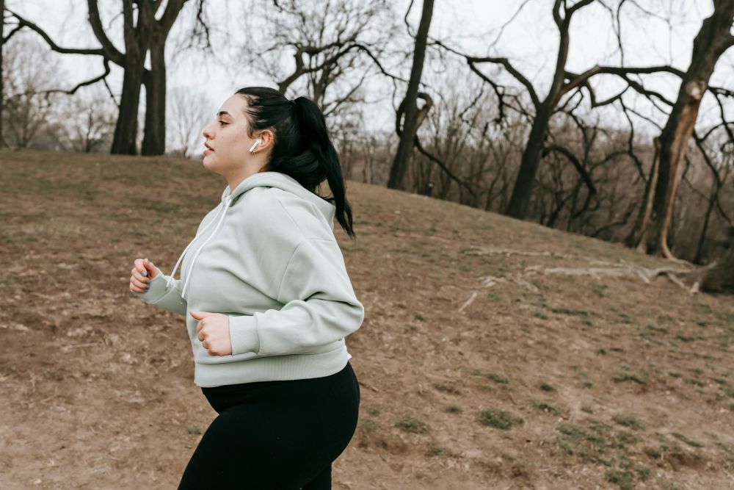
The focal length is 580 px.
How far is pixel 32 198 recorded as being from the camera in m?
9.06

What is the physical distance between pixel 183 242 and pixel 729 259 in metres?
7.88

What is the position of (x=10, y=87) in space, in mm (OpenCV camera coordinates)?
(-20068, -8887, 32812)

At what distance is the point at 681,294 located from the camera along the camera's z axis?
27.6ft

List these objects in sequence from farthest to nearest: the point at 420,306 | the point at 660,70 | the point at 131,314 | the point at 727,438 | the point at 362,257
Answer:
the point at 660,70, the point at 362,257, the point at 420,306, the point at 131,314, the point at 727,438

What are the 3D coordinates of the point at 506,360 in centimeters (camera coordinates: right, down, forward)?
(125, 103, 522)

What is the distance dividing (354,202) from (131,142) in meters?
6.08

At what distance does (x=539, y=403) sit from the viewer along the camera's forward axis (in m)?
4.39

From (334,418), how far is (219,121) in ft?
2.95

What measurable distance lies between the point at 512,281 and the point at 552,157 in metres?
28.6

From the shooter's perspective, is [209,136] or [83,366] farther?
[83,366]

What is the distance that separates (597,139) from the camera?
31969 millimetres

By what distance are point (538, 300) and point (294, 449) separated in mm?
6040

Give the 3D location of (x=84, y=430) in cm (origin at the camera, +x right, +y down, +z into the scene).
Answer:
(-167, 109, 344)

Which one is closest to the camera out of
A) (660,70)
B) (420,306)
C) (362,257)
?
(420,306)

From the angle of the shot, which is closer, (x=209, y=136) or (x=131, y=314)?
(x=209, y=136)

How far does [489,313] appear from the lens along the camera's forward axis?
21.0 feet

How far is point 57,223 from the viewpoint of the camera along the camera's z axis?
7.65 m

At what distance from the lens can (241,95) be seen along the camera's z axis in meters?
1.71

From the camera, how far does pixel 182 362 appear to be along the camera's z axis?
4457 millimetres

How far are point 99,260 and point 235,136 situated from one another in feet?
17.7

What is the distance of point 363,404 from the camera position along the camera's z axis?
4.17 metres
